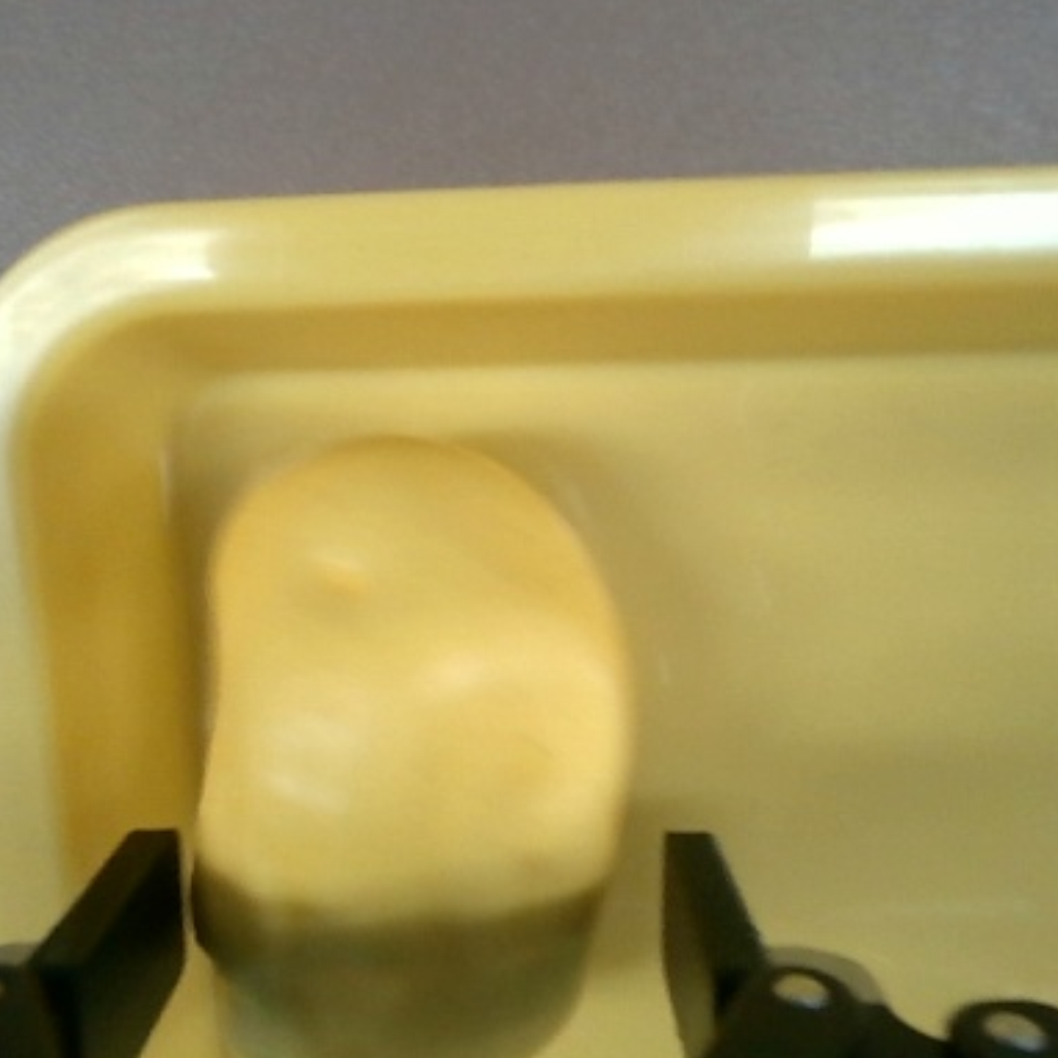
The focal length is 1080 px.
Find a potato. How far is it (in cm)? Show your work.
Location: (416, 765)
Edges: (209, 761), (627, 783)
Span in pixels = sqrt((627 - 209)^2 + (783 - 761)^2) = 419 px
Actual span ≈ 5.8 cm
Distance from the camera = focal length * actual span / span in pixels = 1080 * 5.8 / 419 = 14.9 cm
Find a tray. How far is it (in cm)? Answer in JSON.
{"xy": [959, 477], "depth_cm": 18.0}
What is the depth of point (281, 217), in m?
0.152
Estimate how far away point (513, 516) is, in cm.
15.2
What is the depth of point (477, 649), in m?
0.141
